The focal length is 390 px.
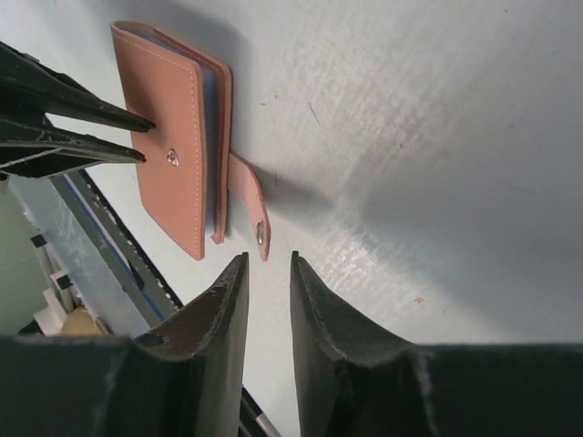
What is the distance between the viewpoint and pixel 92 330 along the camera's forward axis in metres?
0.842

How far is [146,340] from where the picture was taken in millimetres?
72

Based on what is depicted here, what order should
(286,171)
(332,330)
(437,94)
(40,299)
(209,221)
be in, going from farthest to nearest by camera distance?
(40,299)
(209,221)
(286,171)
(437,94)
(332,330)

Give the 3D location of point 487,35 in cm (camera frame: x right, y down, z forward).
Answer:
(4.6, -4.3, 9.3)

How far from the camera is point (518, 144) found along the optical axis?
98 mm

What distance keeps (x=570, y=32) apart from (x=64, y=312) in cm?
117.2

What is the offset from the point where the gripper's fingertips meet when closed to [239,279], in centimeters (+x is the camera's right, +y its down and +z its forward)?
(-0.7, 0.1, -3.4)

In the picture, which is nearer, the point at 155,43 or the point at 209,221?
the point at 155,43

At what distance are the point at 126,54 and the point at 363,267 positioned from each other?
0.145 meters

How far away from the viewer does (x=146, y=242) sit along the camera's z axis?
1.131ft

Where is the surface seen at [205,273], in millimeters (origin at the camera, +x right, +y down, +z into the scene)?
(-62, 39, 277)

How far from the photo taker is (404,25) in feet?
0.345

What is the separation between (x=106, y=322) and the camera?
2.292ft

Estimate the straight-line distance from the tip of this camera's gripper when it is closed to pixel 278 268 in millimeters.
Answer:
55

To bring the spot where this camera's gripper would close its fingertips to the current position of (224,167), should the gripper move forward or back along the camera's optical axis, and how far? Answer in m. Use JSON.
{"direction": "forward", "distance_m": 0.039}

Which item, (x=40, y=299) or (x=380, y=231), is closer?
(x=380, y=231)

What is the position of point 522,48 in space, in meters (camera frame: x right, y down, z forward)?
(0.051, -0.038, 0.089)

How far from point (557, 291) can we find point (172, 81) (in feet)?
0.502

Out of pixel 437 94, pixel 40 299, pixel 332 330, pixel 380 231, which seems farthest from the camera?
pixel 40 299

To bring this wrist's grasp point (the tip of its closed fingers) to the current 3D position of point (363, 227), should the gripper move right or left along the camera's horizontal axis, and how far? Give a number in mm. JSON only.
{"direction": "right", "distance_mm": 35}

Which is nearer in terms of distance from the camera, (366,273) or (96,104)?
(366,273)

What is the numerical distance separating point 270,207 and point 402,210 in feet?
0.232

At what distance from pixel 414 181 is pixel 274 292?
0.116m

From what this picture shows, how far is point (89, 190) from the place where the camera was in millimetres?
403

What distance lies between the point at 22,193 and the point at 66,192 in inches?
17.68

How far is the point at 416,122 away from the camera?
11.5 cm

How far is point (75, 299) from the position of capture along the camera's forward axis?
87.3cm
